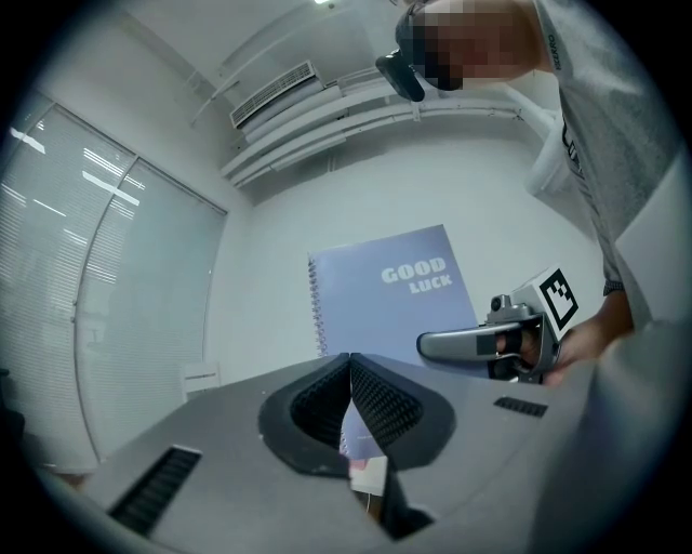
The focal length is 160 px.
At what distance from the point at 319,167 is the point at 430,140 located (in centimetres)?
122.2

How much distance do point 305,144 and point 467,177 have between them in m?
1.494

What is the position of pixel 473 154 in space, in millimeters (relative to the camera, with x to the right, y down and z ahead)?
(1114, -1048, 1035)

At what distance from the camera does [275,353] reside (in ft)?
3.708

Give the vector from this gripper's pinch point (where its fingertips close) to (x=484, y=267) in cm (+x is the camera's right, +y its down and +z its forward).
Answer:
(83.0, -8.3, 70.9)

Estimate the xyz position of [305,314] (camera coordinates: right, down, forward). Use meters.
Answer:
(-0.300, 0.303, 1.146)

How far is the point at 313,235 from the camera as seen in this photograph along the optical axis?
1.361 m

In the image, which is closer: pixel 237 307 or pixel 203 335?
pixel 203 335

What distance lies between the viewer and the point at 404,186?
1.188 m

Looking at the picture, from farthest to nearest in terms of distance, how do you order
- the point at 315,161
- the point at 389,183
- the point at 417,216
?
the point at 315,161
the point at 389,183
the point at 417,216

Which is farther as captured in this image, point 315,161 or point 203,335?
point 315,161

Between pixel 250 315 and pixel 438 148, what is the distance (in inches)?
91.51

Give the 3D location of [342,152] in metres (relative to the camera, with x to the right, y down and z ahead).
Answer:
(-0.052, -1.384, 1.624)

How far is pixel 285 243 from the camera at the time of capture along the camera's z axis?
4.771ft

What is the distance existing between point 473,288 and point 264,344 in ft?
5.065

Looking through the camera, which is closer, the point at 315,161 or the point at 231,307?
the point at 231,307

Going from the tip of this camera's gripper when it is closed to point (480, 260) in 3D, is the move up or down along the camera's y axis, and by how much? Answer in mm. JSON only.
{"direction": "up", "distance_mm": 130}

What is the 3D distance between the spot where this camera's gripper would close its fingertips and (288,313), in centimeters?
121.6

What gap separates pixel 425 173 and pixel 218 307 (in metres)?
2.245

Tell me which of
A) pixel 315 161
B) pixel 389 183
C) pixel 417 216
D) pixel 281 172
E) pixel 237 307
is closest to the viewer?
pixel 417 216

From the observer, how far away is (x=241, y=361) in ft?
3.979

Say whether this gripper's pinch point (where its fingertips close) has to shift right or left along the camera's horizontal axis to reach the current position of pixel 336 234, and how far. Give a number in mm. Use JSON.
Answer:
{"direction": "left", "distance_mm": 87}

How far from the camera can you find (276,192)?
1.834m

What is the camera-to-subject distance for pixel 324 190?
1493 millimetres

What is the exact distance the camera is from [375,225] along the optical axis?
1.173 metres

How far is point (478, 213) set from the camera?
0.914 meters

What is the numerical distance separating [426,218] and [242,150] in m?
2.438
